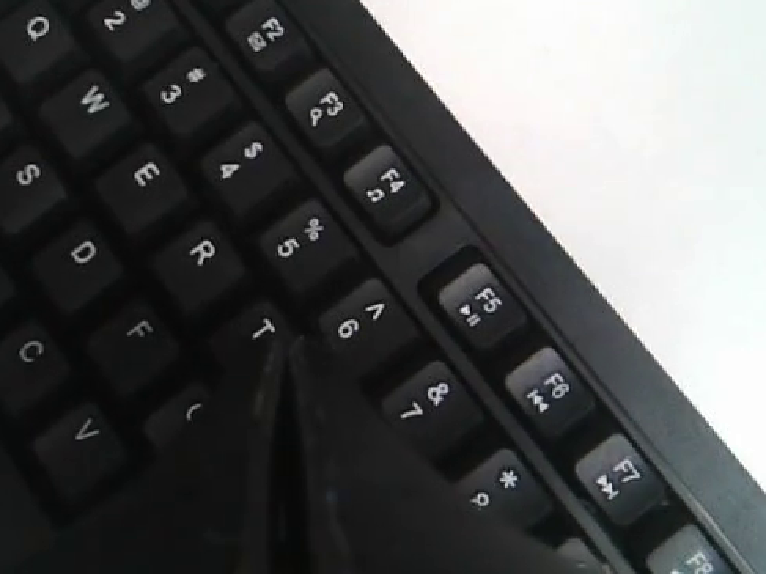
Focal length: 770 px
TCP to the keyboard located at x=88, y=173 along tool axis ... 4.6 centimetres.
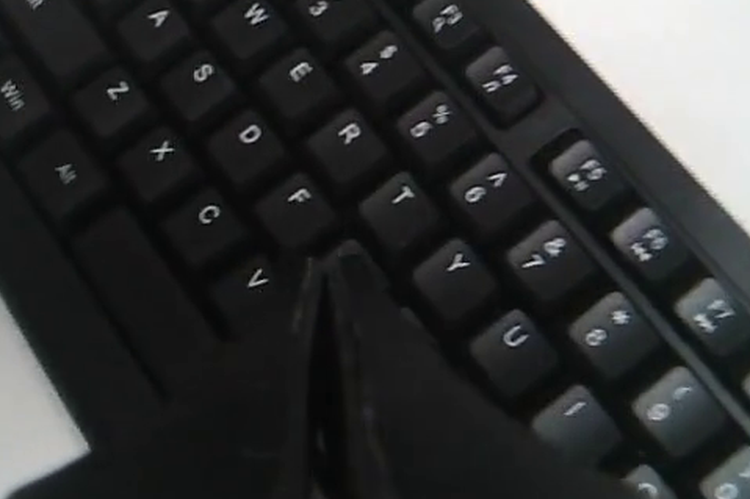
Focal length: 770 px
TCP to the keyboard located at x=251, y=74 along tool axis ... 7.8 centimetres.
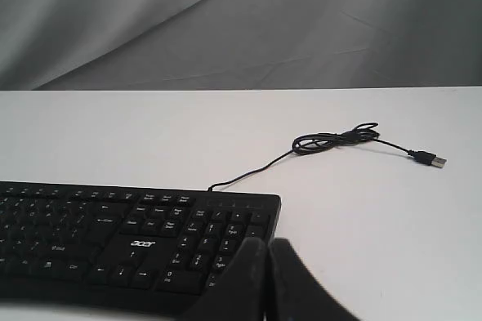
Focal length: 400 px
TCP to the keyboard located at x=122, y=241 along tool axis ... 22.8 centimetres.
